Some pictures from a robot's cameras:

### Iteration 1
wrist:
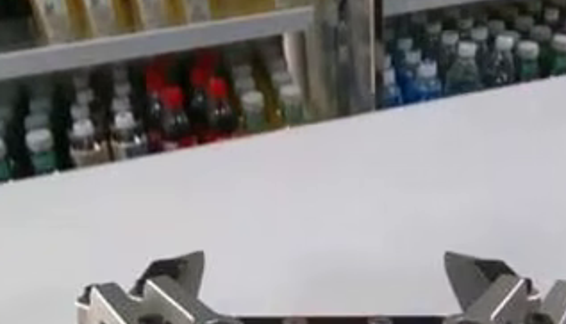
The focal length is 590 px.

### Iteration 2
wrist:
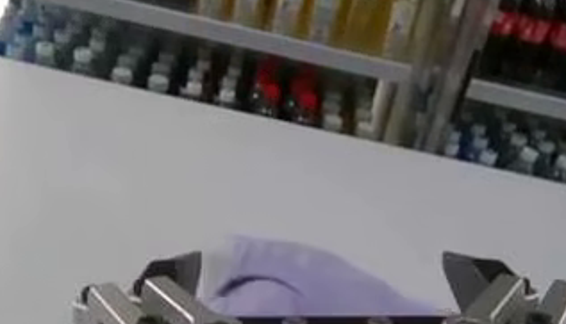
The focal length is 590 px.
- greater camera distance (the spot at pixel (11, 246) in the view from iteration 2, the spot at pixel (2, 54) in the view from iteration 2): spot at pixel (2, 54) in the view from iteration 2
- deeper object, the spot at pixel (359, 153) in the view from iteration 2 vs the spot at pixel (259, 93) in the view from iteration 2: spot at pixel (259, 93) in the view from iteration 2
